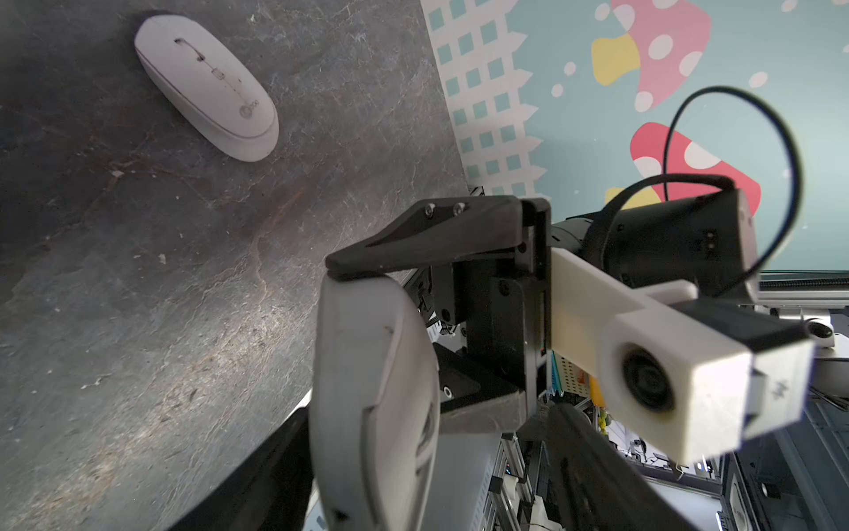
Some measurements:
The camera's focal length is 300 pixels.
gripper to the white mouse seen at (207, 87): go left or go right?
Left.
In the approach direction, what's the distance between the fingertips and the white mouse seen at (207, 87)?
0.177 m.
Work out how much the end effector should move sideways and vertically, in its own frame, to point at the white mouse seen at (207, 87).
0.157 m left, 0.094 m up.
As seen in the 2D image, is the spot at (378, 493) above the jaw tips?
No.
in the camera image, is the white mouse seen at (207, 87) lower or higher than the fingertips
Higher.
